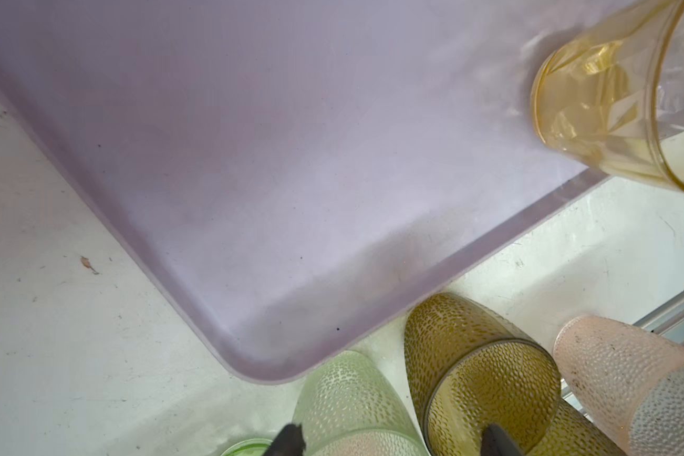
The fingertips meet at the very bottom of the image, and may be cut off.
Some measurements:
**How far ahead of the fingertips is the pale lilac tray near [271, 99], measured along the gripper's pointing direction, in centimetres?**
Roughly 12.8 cm.

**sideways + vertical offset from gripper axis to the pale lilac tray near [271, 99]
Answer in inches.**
Left by 2.3 in / up by 2.8 in.

